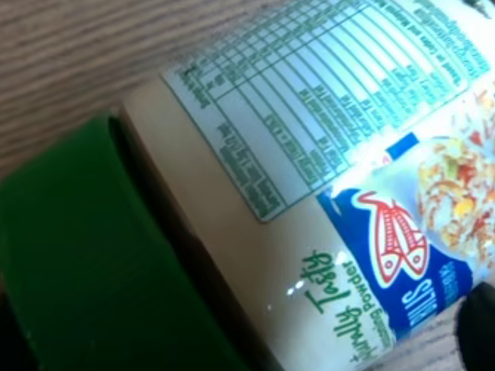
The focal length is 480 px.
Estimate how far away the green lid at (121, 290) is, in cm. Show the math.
True size ≈ 2.3 cm
Edges: (29, 342), (176, 260)
Size in pixels = sqrt((176 - 29)^2 + (342 - 260)^2) = 168 px
Depth = focal length * true size / size in pixels = 480 * 2.3 / 168 = 6.6 cm
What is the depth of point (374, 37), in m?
0.07
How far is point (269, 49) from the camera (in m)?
0.07
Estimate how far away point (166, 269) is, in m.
0.07
